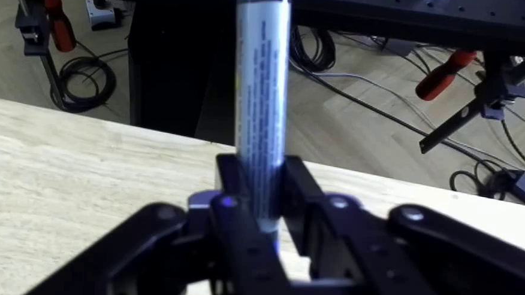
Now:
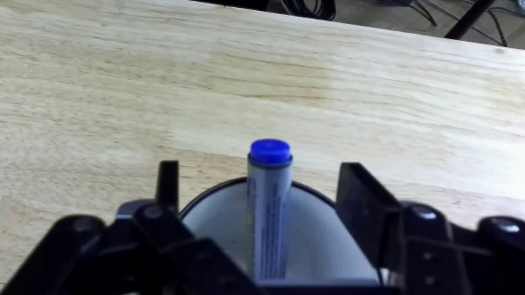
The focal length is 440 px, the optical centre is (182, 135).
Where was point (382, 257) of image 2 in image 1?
on the gripper
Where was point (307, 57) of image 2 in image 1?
hidden
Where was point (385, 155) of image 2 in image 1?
out of view
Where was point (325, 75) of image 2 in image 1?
hidden
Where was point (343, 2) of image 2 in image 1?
[343, 50]
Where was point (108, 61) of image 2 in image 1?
[104, 198]
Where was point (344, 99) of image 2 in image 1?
hidden
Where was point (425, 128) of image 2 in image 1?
hidden
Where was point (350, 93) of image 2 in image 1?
hidden
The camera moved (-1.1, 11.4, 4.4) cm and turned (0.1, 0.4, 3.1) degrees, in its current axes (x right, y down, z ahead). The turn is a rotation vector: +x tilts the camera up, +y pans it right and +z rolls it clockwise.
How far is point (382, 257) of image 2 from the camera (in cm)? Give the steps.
In image 1: it moves with the camera, so can't triangulate
Depth by eye: about 13.2 cm
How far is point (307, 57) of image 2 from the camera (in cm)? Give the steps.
In image 1: hidden, so can't triangulate
Depth by eye: about 34.7 cm
